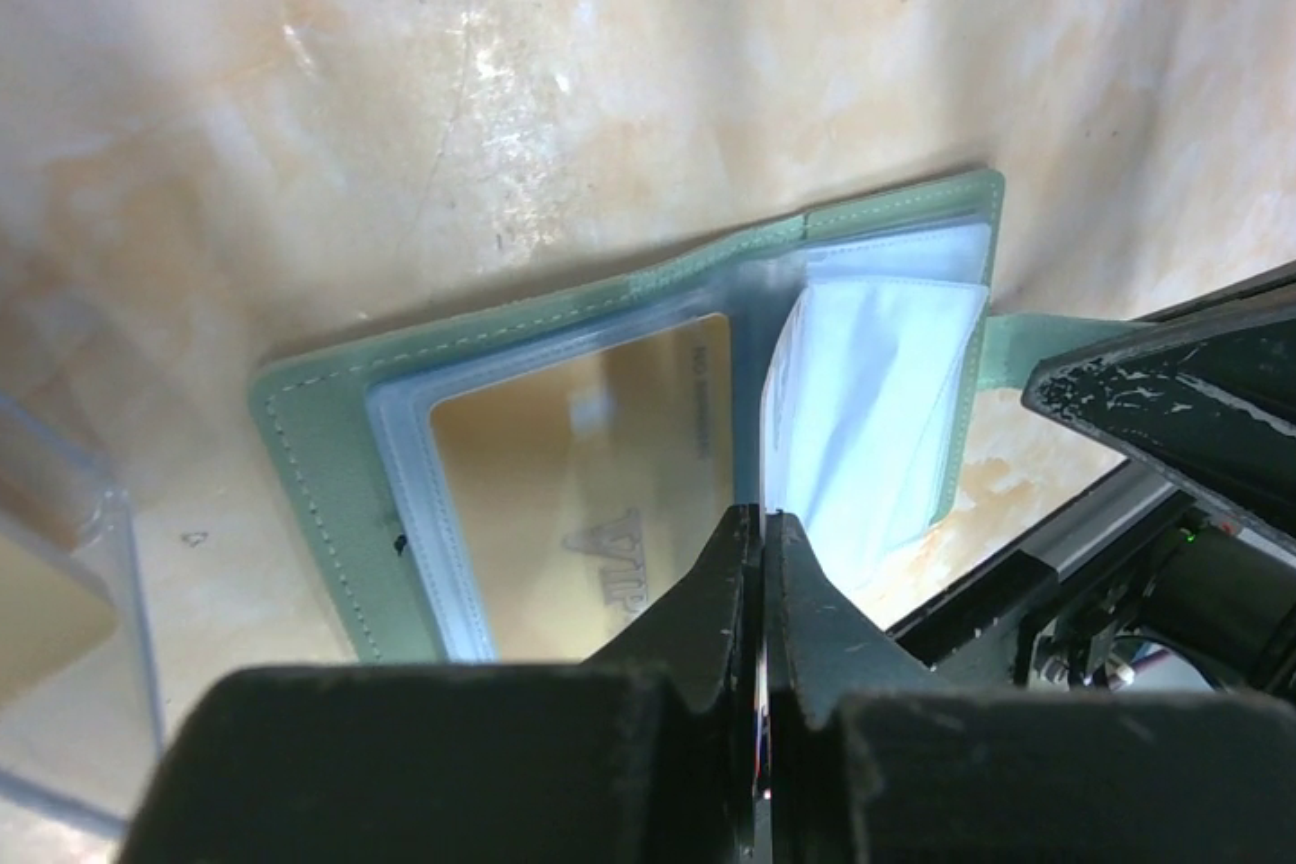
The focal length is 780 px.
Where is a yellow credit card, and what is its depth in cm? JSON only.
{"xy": [585, 445], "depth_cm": 14.6}
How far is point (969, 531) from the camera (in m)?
0.262
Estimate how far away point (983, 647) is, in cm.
31.0
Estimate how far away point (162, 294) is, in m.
0.098
